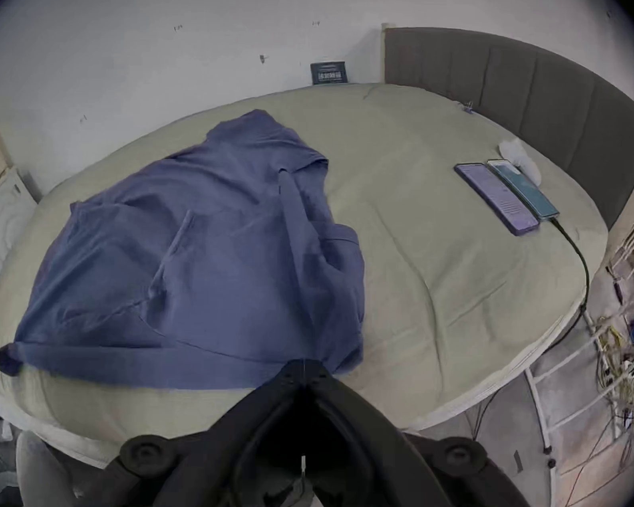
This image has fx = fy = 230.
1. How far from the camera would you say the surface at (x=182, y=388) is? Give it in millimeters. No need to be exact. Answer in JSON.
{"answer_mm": 150}
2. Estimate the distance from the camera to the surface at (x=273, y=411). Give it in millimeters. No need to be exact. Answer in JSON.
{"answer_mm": 64}
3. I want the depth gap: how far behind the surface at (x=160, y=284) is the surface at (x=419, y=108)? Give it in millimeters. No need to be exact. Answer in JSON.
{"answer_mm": 305}
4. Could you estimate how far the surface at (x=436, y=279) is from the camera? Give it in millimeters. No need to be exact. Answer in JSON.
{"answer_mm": 202}
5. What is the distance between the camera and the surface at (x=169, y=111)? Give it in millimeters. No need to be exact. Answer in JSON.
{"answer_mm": 783}
